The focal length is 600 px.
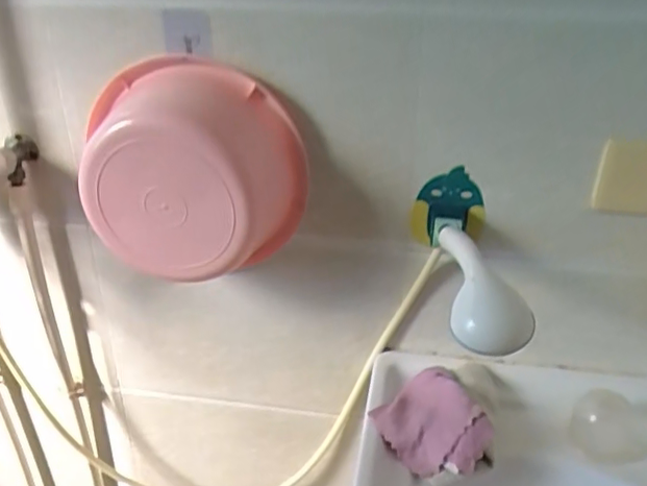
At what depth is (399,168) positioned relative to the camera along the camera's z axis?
0.81 metres

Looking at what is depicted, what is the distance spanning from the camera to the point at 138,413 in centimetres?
106.6

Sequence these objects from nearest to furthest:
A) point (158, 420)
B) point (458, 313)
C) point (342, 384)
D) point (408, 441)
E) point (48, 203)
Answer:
point (458, 313) → point (408, 441) → point (48, 203) → point (342, 384) → point (158, 420)

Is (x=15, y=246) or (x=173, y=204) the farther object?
(x=15, y=246)

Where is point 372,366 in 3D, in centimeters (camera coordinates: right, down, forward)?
(7.6, 19.1, 92.2)

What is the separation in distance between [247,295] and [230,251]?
0.21 m

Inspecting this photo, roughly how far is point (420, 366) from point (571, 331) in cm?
21.9

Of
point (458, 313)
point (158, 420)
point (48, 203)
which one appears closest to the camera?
point (458, 313)

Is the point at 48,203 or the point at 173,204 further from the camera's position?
the point at 48,203

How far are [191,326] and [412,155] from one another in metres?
0.46

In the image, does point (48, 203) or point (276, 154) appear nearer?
point (276, 154)

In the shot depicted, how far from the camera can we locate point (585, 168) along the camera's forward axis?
0.72m

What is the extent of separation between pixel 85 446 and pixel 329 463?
0.42 m

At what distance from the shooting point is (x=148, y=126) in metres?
0.65

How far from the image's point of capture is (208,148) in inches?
24.38

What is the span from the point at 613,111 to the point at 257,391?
67.6cm

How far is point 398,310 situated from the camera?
2.852 feet

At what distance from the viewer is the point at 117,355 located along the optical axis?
3.314ft

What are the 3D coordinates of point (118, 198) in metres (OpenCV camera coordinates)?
(-0.237, -0.051, 0.692)

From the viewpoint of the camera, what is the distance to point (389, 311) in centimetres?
87.6

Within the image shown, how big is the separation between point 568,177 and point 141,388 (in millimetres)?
763

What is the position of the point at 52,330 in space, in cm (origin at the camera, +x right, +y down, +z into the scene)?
(-42.6, 13.7, 94.6)

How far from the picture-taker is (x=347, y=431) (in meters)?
1.00
